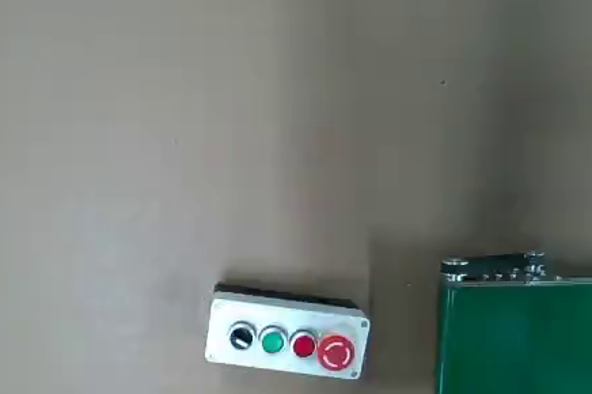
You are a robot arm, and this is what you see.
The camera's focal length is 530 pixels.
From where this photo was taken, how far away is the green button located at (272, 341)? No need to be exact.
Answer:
Looks like 55 cm.
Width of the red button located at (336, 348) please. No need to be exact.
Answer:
4 cm, roughly.
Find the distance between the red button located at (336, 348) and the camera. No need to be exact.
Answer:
54 cm.
